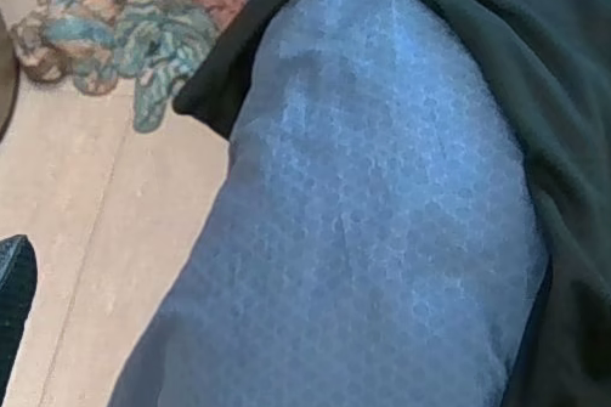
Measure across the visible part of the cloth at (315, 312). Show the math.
Real size ≈ 16.1 cm
Edge pixels: (167, 297), (521, 335)
Size in pixels = sqrt((521 - 167)^2 + (335 - 297)^2) = 356 px
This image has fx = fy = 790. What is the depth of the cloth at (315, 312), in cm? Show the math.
Depth = focal length * real size / size in pixels = 790 * 16.1 / 356 = 35.7 cm
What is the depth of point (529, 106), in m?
0.34
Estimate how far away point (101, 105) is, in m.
1.22
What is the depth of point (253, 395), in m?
0.34
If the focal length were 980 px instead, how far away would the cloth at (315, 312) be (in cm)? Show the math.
Depth = focal length * real size / size in pixels = 980 * 16.1 / 356 = 44.3 cm
